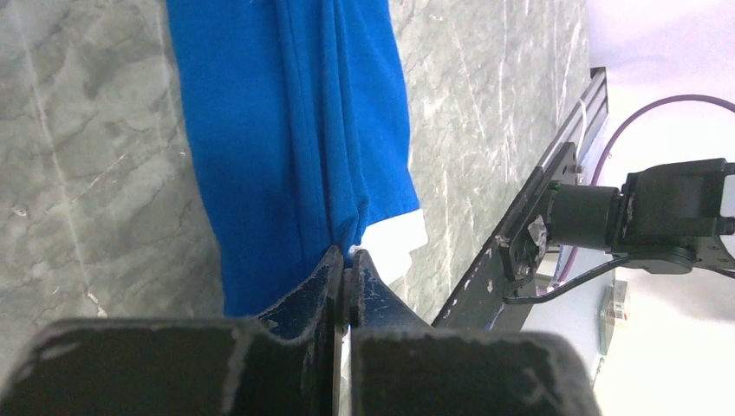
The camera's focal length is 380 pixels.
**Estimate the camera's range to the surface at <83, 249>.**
113 mm

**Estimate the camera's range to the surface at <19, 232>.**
103 mm

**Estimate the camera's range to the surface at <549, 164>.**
405 mm

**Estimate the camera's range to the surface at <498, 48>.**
297 mm

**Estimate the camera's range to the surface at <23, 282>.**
104 mm

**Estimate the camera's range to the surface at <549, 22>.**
368 mm

